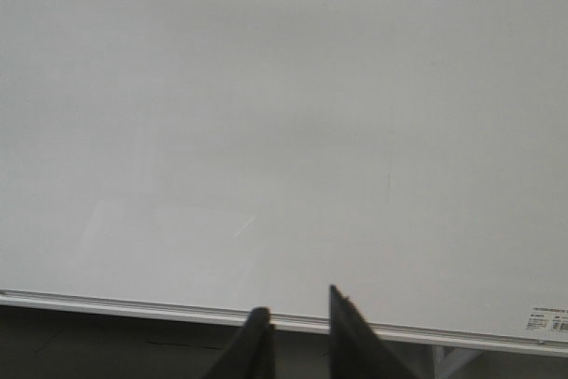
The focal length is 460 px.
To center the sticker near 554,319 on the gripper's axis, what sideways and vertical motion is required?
Right: 0.232 metres / down: 0.165 metres.
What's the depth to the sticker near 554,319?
0.417 metres.
